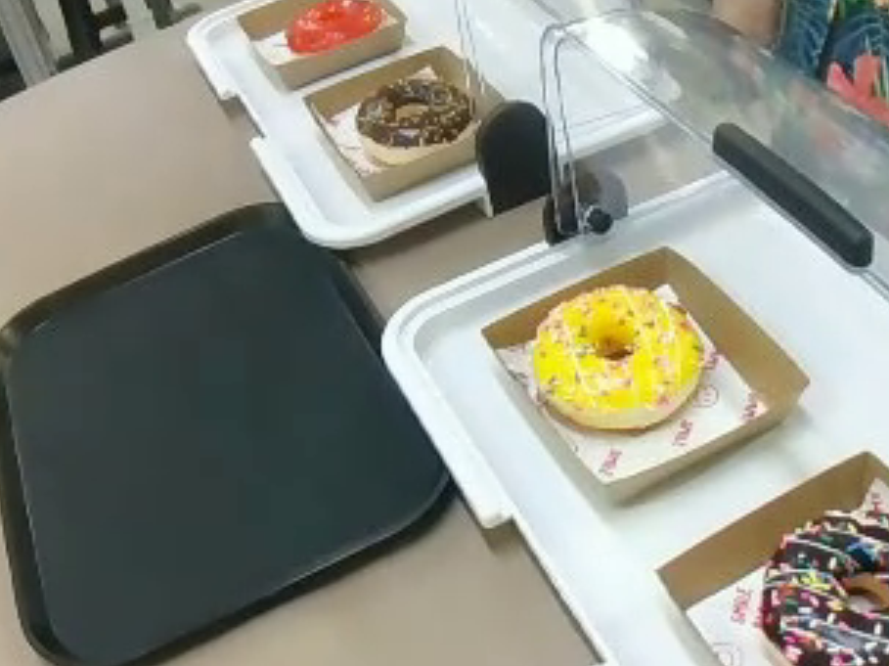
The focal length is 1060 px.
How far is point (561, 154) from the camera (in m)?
0.623
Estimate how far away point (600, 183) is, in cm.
63.2
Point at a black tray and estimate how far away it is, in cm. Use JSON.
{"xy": [203, 429], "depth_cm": 63.6}
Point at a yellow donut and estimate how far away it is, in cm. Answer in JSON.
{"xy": [611, 356], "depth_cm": 58.1}
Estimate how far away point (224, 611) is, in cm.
53.1
